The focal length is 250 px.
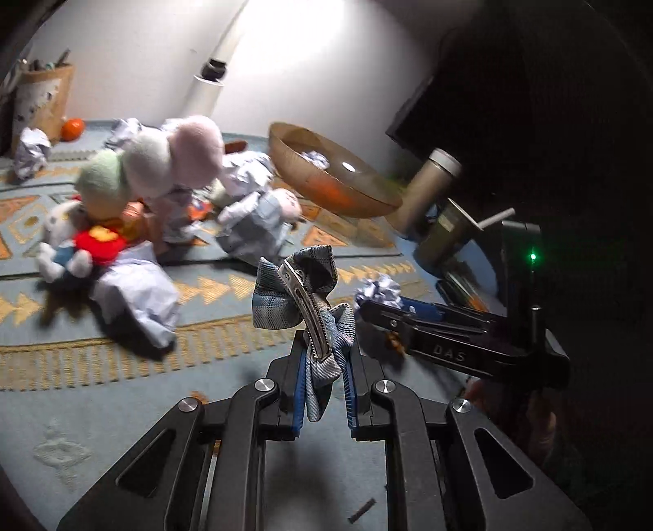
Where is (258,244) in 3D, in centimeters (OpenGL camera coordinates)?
(-5.3, 2.2, -20.0)

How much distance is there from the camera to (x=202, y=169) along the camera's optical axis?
0.14 m

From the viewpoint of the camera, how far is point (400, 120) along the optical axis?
1.407 feet

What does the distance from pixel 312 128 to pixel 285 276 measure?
1.507ft

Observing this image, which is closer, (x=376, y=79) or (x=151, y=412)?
(x=151, y=412)

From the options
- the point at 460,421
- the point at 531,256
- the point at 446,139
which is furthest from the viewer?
the point at 446,139

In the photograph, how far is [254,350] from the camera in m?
0.17

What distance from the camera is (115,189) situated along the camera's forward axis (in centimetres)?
10.6

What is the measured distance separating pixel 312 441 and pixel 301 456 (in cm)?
1.3

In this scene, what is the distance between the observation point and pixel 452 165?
40.8 cm

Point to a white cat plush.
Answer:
(65,241)

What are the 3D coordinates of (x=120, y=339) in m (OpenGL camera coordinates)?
(-0.124, -0.041, -0.112)

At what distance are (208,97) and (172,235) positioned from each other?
21.6 cm

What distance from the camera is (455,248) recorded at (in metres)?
0.42

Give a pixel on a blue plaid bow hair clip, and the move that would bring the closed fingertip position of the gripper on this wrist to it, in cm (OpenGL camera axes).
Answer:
(300, 294), offset (-1.0, 2.5, 1.9)

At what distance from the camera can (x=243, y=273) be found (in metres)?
0.21

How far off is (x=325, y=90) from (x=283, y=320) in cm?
46.7

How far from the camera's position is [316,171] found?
0.30 metres

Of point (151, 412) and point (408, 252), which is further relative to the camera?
point (408, 252)
